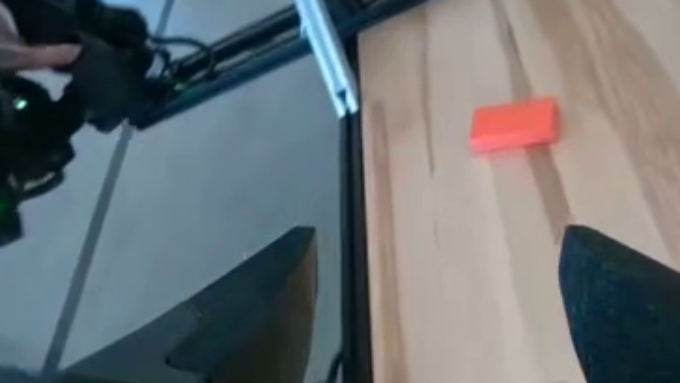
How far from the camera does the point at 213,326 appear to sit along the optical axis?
7.2cm

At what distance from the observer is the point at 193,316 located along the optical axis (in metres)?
0.07

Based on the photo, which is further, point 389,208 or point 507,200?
point 389,208

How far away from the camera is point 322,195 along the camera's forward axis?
51.5cm

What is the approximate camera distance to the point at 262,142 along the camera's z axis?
6.547 ft

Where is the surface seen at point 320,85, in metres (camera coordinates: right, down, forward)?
(-0.018, -0.103, 0.584)

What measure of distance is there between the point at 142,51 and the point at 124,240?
1543 millimetres

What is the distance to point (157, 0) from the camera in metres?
3.16

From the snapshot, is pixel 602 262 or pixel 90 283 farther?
pixel 90 283

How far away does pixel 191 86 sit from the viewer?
67.1 centimetres

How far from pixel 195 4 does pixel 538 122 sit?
280.4 centimetres

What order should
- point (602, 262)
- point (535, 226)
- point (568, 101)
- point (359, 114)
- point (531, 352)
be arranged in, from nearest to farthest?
point (602, 262), point (531, 352), point (535, 226), point (568, 101), point (359, 114)

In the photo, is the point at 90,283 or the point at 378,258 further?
the point at 90,283

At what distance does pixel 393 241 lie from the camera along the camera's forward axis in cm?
43.3

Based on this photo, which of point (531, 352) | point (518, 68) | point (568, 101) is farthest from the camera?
point (518, 68)

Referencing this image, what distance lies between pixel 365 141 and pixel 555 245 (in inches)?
7.67

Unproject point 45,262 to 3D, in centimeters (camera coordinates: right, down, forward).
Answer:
(-103.7, 24.8, 223.9)

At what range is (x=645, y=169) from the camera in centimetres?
36.2

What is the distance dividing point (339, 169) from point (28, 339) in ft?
6.17

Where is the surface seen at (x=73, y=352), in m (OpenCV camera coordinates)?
(-0.785, 0.473, 1.885)

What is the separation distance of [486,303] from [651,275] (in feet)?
0.98

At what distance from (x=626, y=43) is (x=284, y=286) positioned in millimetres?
418

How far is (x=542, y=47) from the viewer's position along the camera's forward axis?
0.46 metres
